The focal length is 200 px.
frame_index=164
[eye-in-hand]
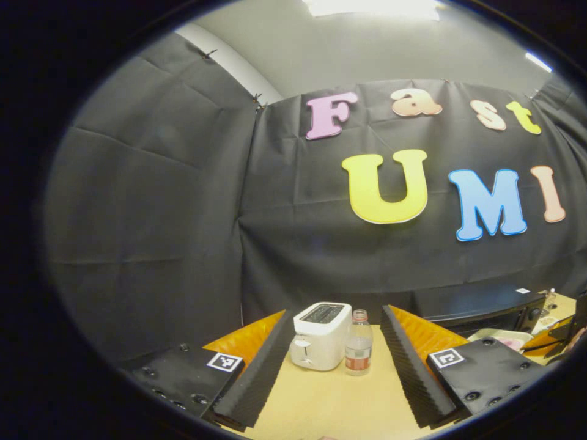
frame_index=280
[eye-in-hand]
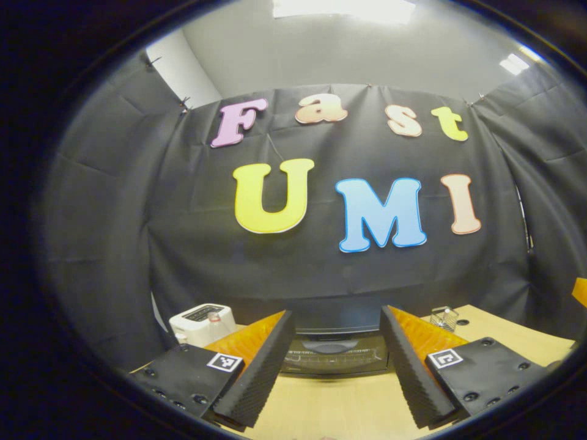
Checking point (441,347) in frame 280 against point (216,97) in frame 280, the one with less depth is point (441,347) in frame 280.
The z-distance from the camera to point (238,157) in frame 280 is 865 millimeters.
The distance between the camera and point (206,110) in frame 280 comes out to 993 millimeters.
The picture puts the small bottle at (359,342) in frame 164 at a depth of 330 millimeters.
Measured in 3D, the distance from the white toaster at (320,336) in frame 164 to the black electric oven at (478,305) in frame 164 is 383 millimeters.
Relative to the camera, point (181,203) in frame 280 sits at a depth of 844 millimeters.
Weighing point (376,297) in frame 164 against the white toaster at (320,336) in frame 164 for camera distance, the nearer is the white toaster at (320,336) in frame 164.
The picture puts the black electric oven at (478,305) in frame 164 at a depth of 246 millimeters.
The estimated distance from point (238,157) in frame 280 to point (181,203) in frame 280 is 375 millimeters.
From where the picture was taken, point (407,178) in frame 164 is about 646 millimeters away.
